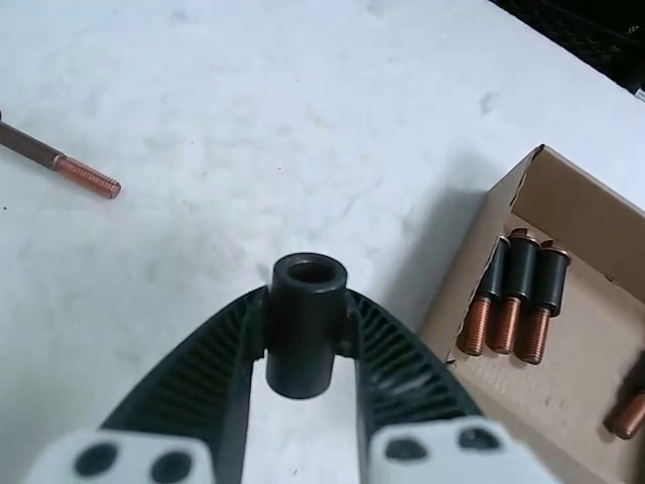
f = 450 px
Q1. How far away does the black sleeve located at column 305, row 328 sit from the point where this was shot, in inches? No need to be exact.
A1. ~5 inches

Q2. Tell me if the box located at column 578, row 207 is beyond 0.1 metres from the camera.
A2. Yes

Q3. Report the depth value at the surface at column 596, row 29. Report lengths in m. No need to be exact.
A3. ~0.56 metres

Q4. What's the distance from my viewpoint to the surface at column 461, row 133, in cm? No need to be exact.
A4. ~31 centimetres

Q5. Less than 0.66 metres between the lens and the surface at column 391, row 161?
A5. Yes

